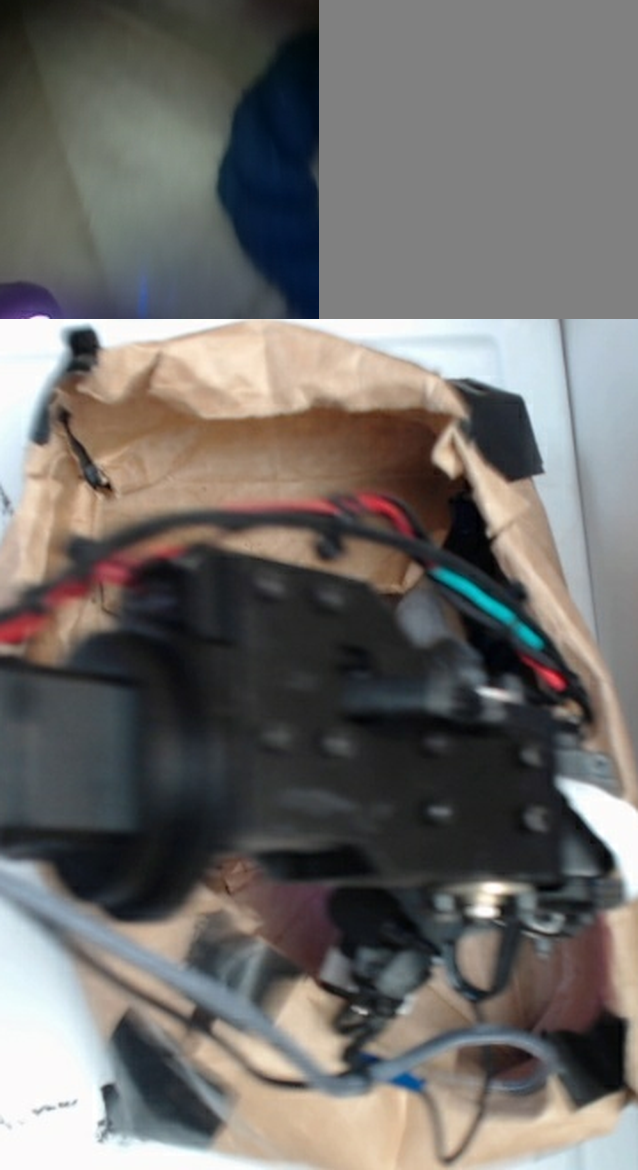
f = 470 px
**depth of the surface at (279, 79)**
102 mm

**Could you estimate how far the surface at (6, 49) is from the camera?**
111 mm

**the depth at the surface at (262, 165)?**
101 mm

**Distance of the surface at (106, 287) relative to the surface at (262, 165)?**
43 mm

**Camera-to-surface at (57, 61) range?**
109 mm

